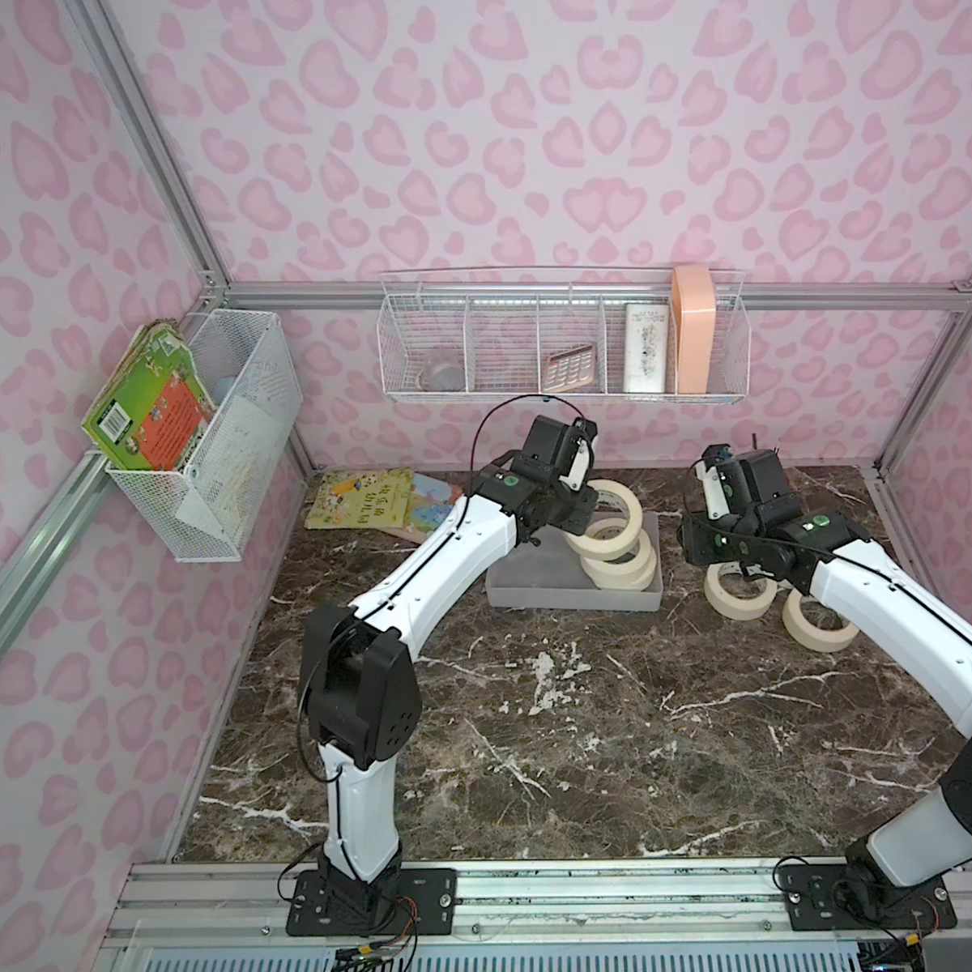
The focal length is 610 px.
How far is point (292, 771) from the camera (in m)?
0.861
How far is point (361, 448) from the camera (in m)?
1.240
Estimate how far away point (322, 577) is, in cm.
107.2
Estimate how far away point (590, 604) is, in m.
1.016
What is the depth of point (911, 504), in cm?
120.8
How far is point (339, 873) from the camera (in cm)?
63.7
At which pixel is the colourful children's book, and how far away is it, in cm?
(408, 503), 116.2 cm
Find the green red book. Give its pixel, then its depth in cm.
(150, 410), 73.0 cm
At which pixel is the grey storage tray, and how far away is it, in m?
(544, 572), 1.065 m
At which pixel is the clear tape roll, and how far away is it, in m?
(443, 369), 0.951 m
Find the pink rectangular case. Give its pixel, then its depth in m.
(693, 288), 0.831 m
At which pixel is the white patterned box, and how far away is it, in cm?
(645, 326), 93.9 cm
